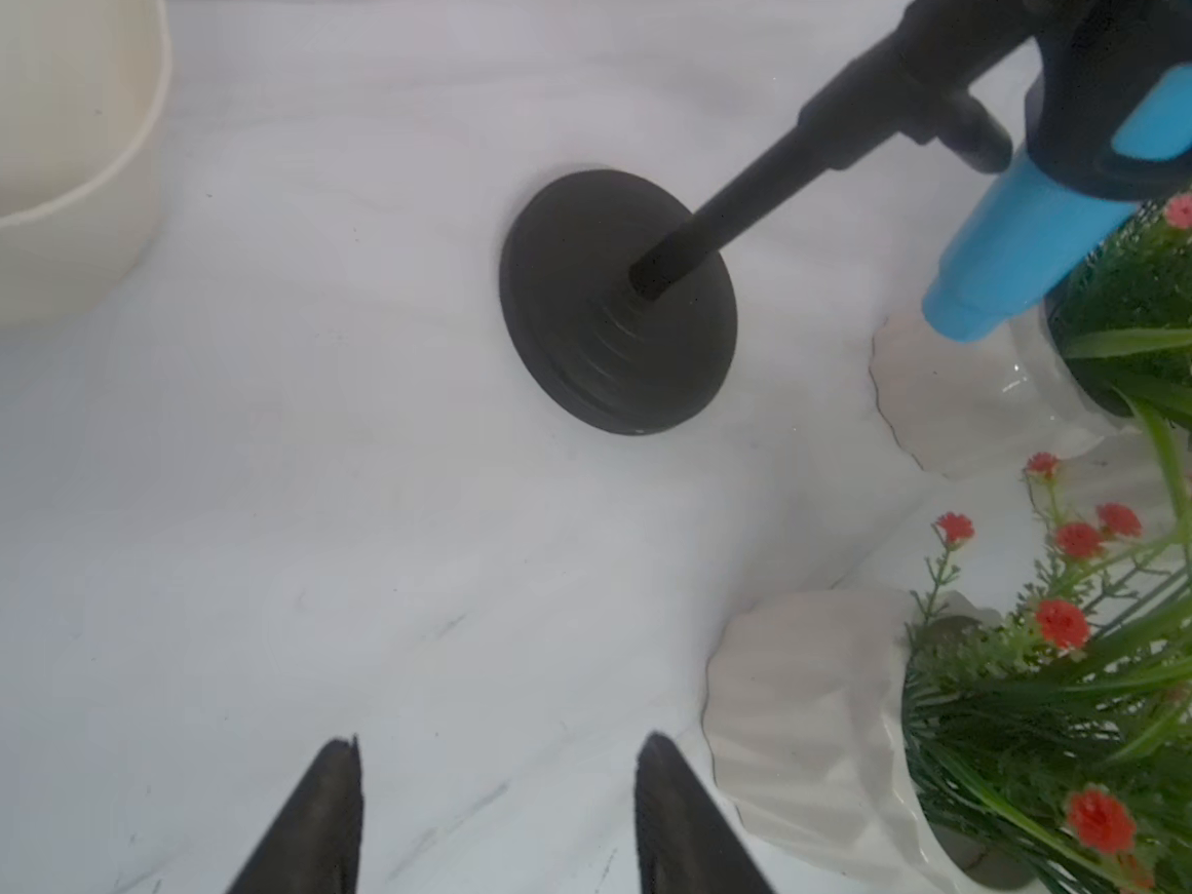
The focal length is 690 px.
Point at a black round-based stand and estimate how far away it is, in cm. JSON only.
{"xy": [631, 358], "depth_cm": 28.0}
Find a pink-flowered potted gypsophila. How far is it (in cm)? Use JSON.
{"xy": [1118, 747], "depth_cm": 16.2}
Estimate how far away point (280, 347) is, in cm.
24.2
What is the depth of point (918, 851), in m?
0.19
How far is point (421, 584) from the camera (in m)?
0.24
